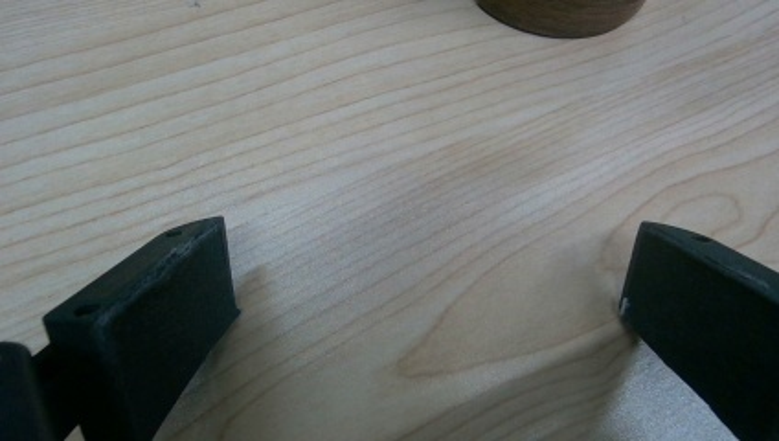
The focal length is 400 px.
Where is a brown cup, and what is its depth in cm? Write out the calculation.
Position in the image: (561, 19)
Edge pixels: (496, 19), (629, 19)
Apparent span = 629 - 496 = 133 px
Actual span ≈ 4.4 cm
Depth = focal length * actual span / apparent span = 400 * 4.4 / 133 = 13.2 cm
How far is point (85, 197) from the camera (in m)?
0.11
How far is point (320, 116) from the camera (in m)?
0.12
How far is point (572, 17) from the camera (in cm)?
12.6
